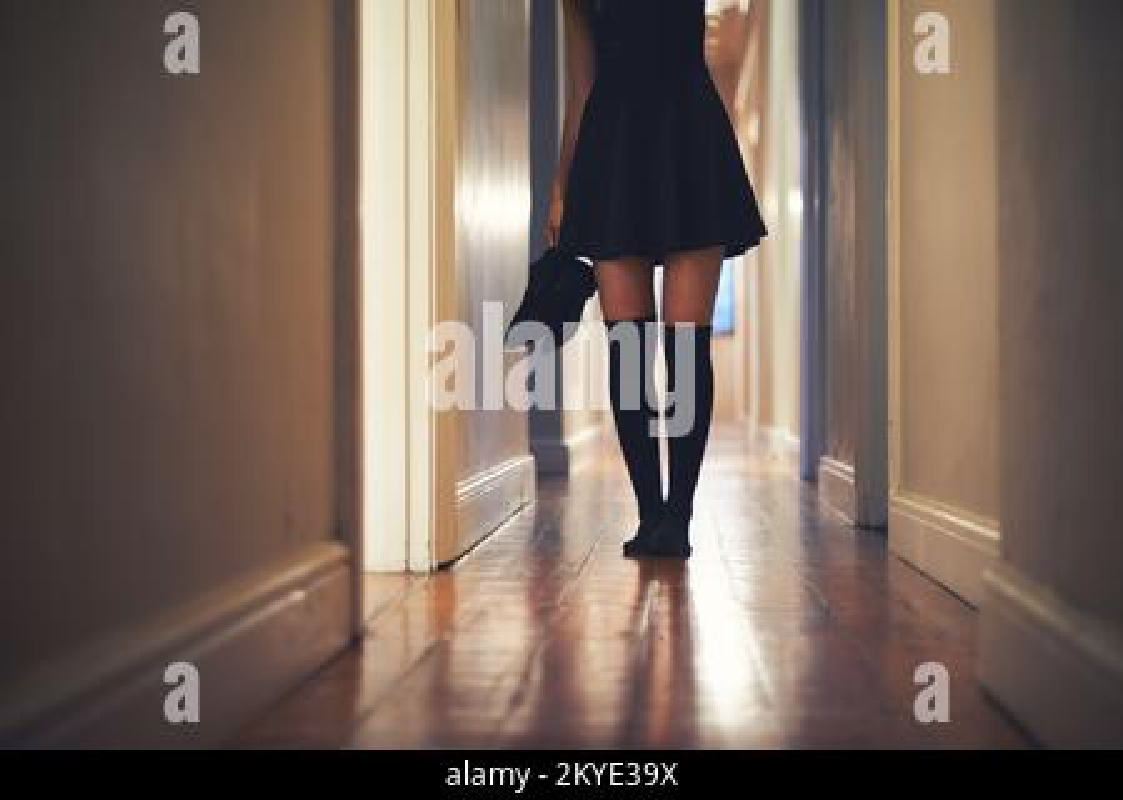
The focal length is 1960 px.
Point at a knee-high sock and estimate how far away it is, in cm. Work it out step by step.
Position in the image: (636, 408)
Edges: (629, 321), (649, 521)
Apparent size = sqrt((649 - 629)^2 + (521 - 321)^2) = 201 px
Real size: about 43.0 cm
Distance = focal length * real size / apparent size = 1960 * 43.0 / 201 = 419.3 cm
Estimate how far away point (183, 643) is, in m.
2.625
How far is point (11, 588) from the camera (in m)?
2.350
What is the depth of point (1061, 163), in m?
2.703
